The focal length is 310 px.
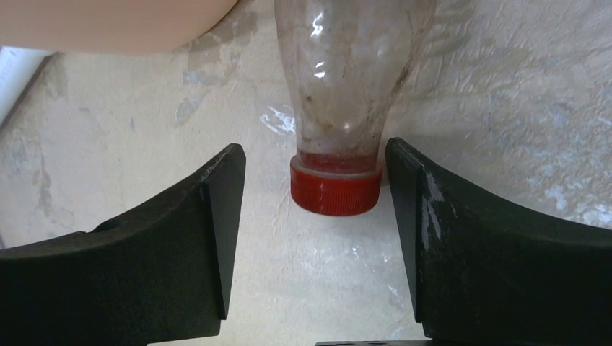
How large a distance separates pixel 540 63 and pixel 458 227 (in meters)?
0.106

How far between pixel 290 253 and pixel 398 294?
2.71 inches

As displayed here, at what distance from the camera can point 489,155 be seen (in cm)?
14.6

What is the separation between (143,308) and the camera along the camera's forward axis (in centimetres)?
7.5

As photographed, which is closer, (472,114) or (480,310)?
(480,310)

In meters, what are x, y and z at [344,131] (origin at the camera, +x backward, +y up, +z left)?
(-0.128, 0.019, -0.013)

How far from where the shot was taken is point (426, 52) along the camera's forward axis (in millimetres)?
162

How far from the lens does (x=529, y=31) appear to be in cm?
14.1

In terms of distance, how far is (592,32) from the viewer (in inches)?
5.12

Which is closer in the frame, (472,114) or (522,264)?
(522,264)

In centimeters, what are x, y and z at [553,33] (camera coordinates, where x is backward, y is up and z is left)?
(-13.6, 6.3, -10.7)

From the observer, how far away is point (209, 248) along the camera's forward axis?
4.11 inches

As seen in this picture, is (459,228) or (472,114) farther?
(472,114)

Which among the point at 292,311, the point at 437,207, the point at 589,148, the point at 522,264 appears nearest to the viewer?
the point at 522,264

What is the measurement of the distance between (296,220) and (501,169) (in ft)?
0.376

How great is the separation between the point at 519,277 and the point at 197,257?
0.085 m

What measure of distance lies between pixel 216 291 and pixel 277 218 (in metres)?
0.094

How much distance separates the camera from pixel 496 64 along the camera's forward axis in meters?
0.147

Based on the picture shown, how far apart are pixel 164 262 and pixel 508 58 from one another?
16.4 centimetres

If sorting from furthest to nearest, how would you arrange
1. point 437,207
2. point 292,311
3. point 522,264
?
point 292,311 → point 437,207 → point 522,264

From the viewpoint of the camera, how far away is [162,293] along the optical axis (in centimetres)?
8.3

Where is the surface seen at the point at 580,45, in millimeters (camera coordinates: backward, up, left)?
(-132, 56, -114)

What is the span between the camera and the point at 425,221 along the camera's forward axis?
104 millimetres
